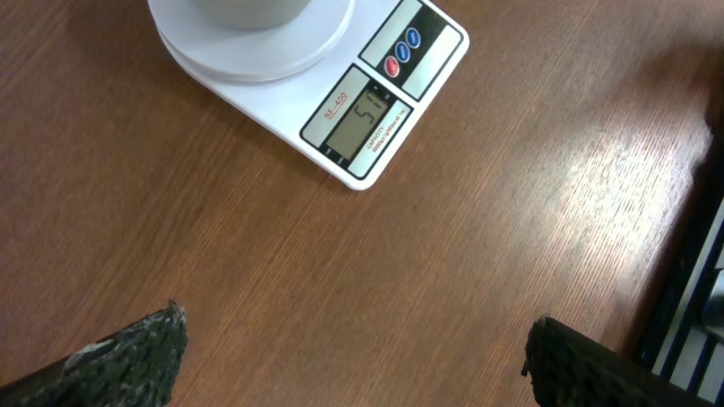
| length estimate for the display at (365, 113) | 2 inches |
